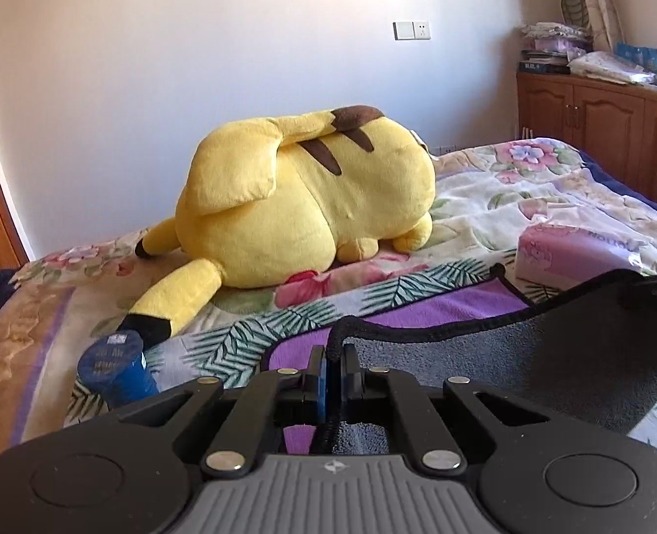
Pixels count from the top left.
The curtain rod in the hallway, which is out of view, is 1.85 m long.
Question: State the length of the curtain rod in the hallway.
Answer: 1.85 m

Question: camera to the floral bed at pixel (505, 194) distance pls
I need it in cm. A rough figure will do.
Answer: around 64cm

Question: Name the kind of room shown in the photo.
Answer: A bedroom

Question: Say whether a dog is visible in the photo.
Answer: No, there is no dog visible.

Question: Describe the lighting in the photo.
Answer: The scene is lit by soft, fairly even light.

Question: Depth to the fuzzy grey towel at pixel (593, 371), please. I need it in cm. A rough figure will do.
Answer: around 17cm

